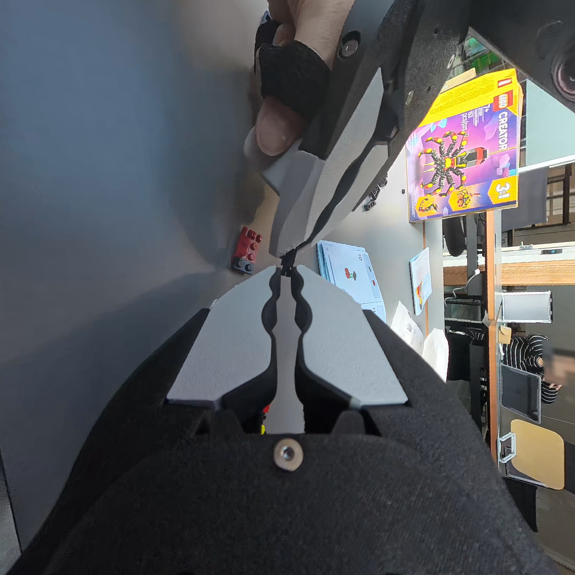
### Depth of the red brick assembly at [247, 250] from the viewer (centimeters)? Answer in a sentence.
The range from the camera to the red brick assembly at [247, 250] is 17 cm.

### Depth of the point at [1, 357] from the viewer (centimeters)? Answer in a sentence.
The range from the camera to the point at [1, 357] is 9 cm.

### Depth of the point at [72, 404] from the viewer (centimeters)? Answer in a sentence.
The range from the camera to the point at [72, 404] is 11 cm.

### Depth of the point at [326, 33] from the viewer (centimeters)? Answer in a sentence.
The range from the camera to the point at [326, 33] is 10 cm.

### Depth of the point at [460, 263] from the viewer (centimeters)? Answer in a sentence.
The range from the camera to the point at [460, 263] is 271 cm.

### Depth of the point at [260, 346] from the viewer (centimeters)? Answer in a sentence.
The range from the camera to the point at [260, 346] is 8 cm.

